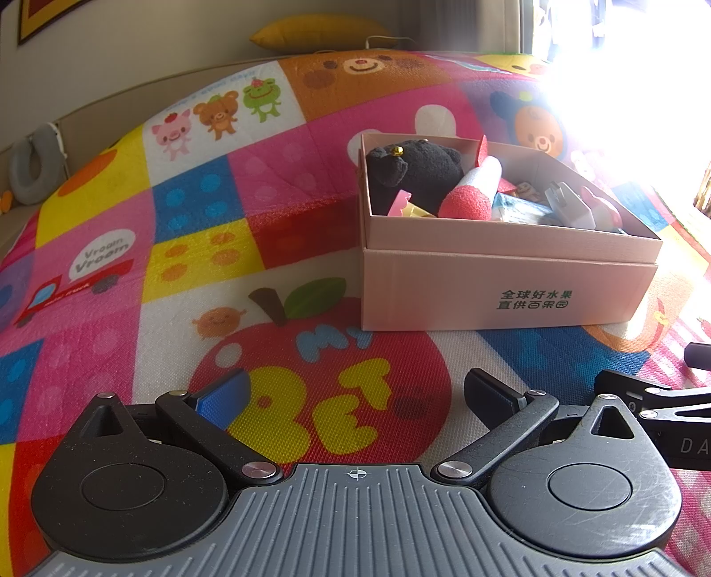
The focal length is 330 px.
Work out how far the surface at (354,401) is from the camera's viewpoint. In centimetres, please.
15.2
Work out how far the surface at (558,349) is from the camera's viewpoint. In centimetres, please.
17.3
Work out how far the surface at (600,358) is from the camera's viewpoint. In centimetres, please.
16.4
